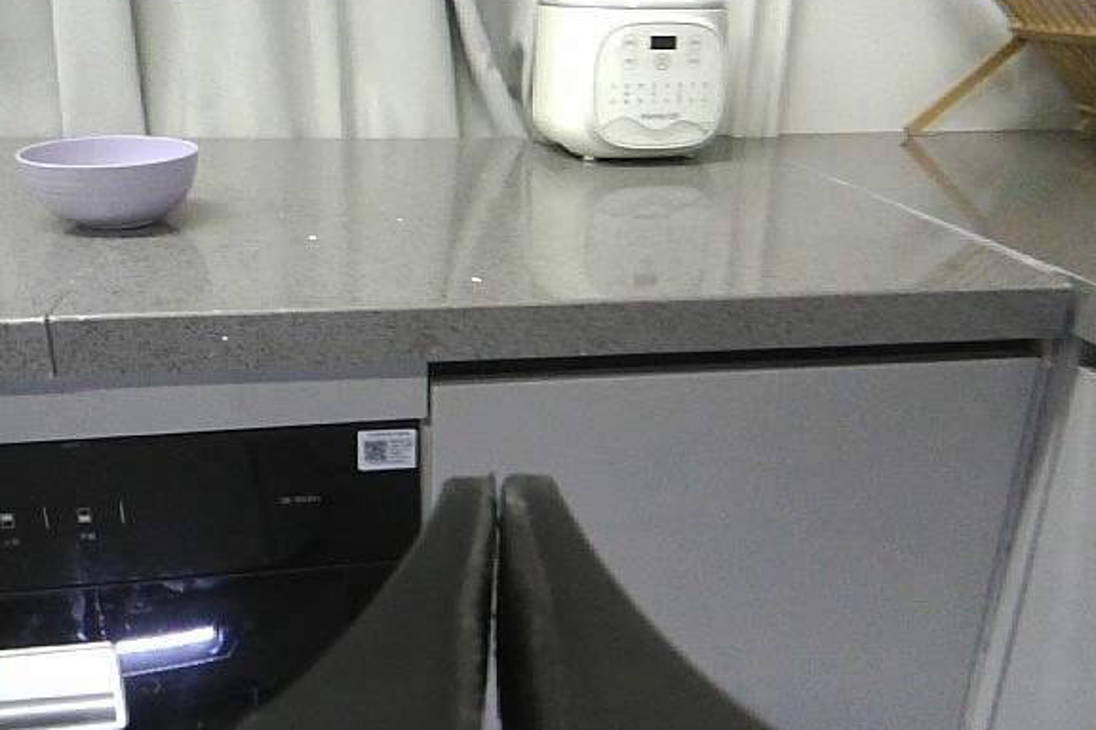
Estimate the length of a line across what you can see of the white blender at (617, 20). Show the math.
Real size ≈ 20.4 cm
Endpoints: (537, 20), (724, 20)
Size in pixels = 724 − 537 = 187 px
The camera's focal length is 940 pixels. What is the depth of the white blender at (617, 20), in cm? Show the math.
Distance = focal length × real size / size in pixels = 940 × 20.4 / 187 = 102.5 cm
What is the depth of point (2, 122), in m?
1.112
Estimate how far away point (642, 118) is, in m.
1.016
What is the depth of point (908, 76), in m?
1.279
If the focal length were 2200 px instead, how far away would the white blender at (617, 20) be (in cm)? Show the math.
Distance = focal length × real size / size in pixels = 2200 × 20.4 / 187 = 240.0 cm
